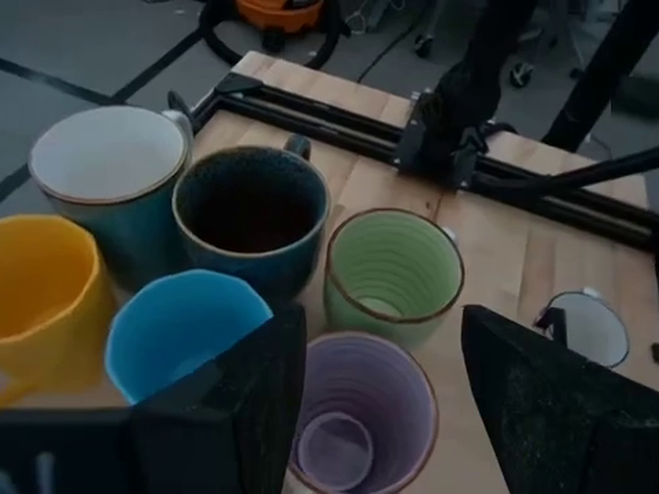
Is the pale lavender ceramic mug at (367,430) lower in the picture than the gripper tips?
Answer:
Yes.
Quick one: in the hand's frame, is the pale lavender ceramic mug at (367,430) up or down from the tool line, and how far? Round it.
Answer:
Down: 15 centimetres.
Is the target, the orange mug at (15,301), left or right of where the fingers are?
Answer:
Left.
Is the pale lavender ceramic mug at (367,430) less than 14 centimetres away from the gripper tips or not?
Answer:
No.
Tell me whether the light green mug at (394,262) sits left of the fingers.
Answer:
No.
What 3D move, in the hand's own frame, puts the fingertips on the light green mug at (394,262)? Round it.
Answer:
Right: 2 centimetres, down: 6 centimetres, forward: 21 centimetres.
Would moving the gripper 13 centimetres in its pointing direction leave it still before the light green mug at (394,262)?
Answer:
Yes.
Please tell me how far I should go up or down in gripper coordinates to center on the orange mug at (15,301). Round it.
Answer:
Down: 7 centimetres.
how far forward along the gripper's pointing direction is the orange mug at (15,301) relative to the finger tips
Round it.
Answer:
~16 centimetres.
